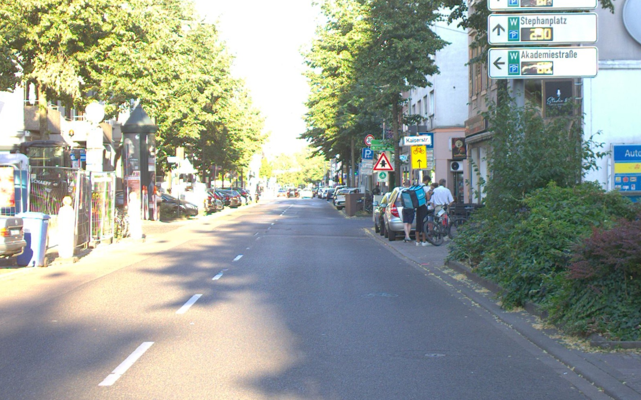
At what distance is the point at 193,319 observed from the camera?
617 inches

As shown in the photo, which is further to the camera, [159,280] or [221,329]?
[159,280]

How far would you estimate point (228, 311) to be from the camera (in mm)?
16619

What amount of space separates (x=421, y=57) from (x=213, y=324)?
35.1 m

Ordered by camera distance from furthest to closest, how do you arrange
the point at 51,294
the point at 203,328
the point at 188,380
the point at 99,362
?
the point at 51,294 > the point at 203,328 > the point at 99,362 > the point at 188,380

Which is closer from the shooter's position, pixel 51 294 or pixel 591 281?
pixel 591 281

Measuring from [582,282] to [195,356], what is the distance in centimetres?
436

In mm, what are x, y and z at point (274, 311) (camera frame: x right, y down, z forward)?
(-545, 1318, 16496)

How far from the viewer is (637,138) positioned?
35.3 metres

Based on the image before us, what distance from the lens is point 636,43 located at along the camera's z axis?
35374 millimetres

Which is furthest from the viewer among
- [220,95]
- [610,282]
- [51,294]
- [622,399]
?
[220,95]

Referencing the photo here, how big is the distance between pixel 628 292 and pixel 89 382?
551cm

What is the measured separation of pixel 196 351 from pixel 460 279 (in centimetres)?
1046

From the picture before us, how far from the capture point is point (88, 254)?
29317mm

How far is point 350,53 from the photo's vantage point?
165 ft

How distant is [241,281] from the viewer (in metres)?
22.0

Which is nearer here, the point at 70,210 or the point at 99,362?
the point at 99,362

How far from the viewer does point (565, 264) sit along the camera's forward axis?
16292 mm

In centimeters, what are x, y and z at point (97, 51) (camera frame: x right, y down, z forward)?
(-677, -449, 4215)

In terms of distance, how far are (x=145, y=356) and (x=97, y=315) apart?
4170 mm

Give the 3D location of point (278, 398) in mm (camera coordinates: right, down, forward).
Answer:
(-297, 1399, 9807)

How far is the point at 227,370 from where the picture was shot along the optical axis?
37.4 feet

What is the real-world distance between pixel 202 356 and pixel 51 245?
51.5ft
